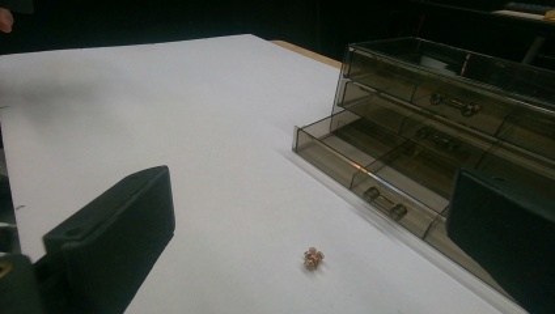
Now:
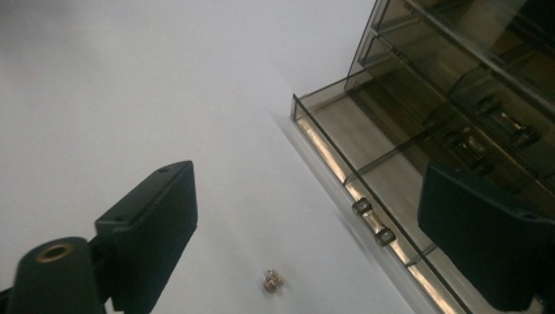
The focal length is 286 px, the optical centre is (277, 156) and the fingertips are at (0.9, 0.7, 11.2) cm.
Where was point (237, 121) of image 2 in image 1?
[248, 155]
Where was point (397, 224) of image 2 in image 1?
[407, 194]
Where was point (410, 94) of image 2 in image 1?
[383, 115]
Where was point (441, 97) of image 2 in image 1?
[407, 104]
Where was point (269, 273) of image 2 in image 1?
[307, 252]
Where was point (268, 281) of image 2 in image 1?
[309, 258]
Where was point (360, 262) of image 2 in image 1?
[384, 241]
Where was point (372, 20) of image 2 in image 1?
[342, 73]
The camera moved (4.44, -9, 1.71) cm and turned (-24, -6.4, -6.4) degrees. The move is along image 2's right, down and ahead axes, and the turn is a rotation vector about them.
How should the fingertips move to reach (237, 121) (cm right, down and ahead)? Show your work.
Match in image 1: (248, 155)
Lens distortion: small
Corrected for the turn = (248, 155) rotated by (24, 6.4, 6.4) degrees = (287, 26)
Disparity in y = 26 − 121 = -95 px
Pixels from centre = 26 − 156 = -130 px
Depth = (focal length × move down − pixels from centre × move ahead) / disparity = (286 × (-9) − (-130) × 1.71) / (-95) = (-2574 − (-222.3)) / (-95) = -2351.7 / (-95) = 24.8 cm
Right of the camera = (x − centre x) × depth / focal length = (237 − 277) × 24.8 / 286 = -3.5 cm
Down from the camera = (y − centre y) × depth / focal length = (121 − 156) × 24.8 / 286 = -3.0 cm
Offset = (right, down, depth) − fingertips = (-3.5, -3.0, 24.8) − (0.9, 0.7, 11.2) = (-4.4, -3.7, 13.6) cm
Between the fingers? no
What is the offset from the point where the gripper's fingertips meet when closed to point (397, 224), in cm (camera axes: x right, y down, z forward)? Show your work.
Match in image 1: (407, 194)
Lens distortion: small
Corrected for the turn = (407, 194) rotated by (24, 6.4, 6.4) degrees = (453, 88)
Disparity in y = 88 − 224 = -136 px
Pixels from centre = 88 − 156 = -68 px
Depth = (focal length × move down − pixels from centre × move ahead) / disparity = (286 × (-9) − (-68) × 1.71) / (-136) = (-2574 − (-116.28)) / (-136) = -2457.72 / (-136) = 18.1 cm
Right of the camera = (x − centre x) × depth / focal length = (397 − 277) × 18.1 / 286 = 7.6 cm
Down from the camera = (y − centre y) × depth / focal length = (224 − 156) × 18.1 / 286 = 4.3 cm
Offset = (right, down, depth) − fingertips = (7.6, 4.3, 18.1) − (0.9, 0.7, 11.2) = (6.7, 3.6, 6.9) cm
Between the fingers? no
